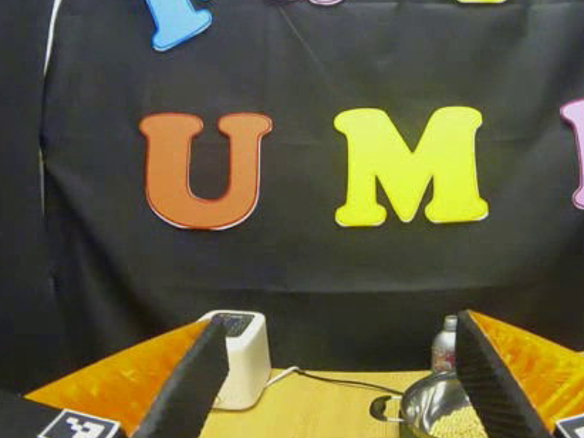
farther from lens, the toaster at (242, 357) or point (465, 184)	point (465, 184)
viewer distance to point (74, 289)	105.6 cm
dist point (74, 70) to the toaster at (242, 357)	89.2 cm
